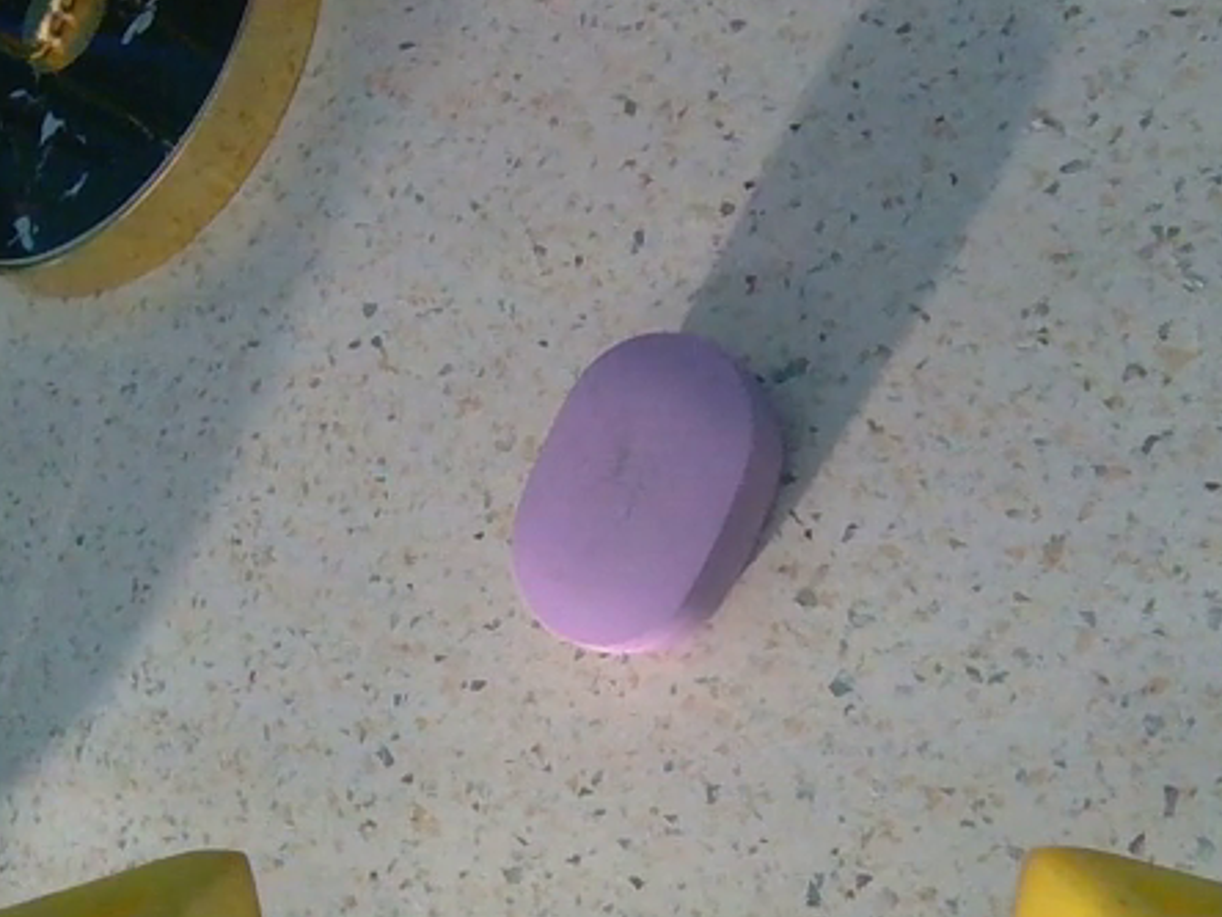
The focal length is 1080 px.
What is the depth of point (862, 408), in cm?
20.2
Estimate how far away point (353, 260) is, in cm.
26.6
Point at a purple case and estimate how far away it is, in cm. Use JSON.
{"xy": [648, 494], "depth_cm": 18.8}
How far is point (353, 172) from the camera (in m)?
0.272
